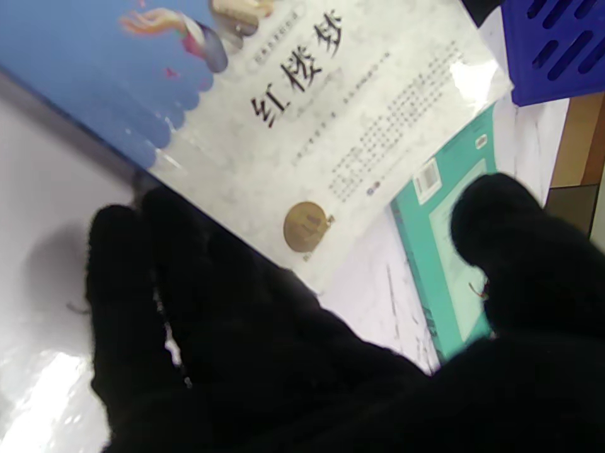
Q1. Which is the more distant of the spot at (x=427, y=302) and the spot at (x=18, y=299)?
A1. the spot at (x=427, y=302)

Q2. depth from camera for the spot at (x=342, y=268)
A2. approx. 19.8 cm

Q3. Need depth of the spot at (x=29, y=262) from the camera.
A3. approx. 10.3 cm

